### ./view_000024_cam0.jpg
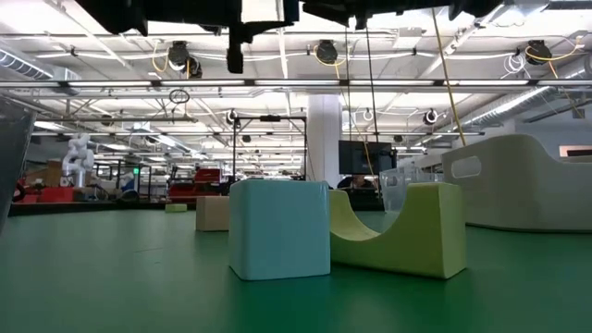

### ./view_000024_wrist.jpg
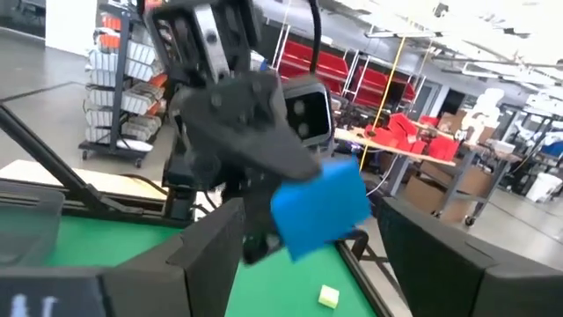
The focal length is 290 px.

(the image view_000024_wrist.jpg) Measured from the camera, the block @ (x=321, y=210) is 0.112 m away.
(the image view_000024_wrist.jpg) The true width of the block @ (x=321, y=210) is 0.026 m.
